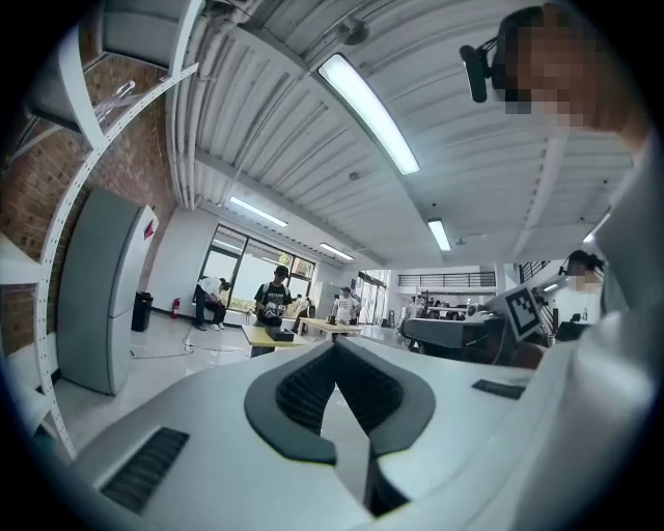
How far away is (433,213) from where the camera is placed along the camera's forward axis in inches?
86.08

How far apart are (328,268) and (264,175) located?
3.353 m

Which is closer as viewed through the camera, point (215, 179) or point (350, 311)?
point (215, 179)

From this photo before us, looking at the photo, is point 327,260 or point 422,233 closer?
point 422,233

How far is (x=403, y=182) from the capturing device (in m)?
1.616

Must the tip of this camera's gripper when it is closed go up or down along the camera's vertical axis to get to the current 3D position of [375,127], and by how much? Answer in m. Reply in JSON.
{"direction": "up", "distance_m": 1.073}

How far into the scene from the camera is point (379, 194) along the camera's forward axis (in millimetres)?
2100

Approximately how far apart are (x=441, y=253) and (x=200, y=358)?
487.4 cm

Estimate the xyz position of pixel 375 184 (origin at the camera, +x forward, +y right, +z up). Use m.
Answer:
(1.923, 0.538, 1.105)

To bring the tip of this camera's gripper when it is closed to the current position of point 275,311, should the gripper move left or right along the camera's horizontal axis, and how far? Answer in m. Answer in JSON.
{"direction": "left", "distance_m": 0.709}

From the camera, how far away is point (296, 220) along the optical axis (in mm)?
3219

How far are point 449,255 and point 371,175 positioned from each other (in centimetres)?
304.5

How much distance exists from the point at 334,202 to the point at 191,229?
10.119 ft

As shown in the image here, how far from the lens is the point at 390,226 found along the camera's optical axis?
2841 mm

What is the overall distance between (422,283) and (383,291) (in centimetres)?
120.7

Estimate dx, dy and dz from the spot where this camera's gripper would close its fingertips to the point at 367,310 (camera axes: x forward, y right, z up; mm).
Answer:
(4446, 982, -1282)

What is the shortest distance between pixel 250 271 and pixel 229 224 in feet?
4.169

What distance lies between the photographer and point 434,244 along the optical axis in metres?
3.062

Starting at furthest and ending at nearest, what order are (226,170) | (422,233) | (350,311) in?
(350,311) → (422,233) → (226,170)

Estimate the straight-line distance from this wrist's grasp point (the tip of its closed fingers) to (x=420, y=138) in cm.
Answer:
188.2

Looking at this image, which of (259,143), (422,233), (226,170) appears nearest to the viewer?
(259,143)

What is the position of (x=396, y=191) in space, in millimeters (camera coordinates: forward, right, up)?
(1957, 854, 1037)

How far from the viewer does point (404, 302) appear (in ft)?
14.927

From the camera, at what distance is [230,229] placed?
132.89 inches

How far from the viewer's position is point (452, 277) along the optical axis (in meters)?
3.950

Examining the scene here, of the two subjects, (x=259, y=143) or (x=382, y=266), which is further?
(x=382, y=266)

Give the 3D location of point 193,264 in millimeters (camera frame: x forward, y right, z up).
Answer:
(2675, -3014, 29)
